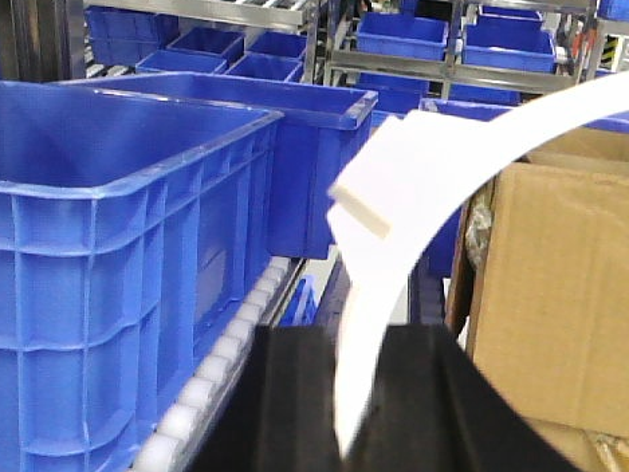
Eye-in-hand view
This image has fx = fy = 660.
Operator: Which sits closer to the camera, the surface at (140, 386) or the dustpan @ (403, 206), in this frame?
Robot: No dustpan in view
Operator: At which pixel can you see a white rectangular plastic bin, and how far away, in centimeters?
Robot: Can't see any white rectangular plastic bin
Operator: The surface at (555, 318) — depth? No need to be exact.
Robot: 41 centimetres
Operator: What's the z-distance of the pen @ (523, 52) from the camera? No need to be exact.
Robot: Not in frame
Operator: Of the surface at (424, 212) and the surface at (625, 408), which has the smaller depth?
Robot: The surface at (424, 212)
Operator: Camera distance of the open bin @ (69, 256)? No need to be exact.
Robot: 32 centimetres
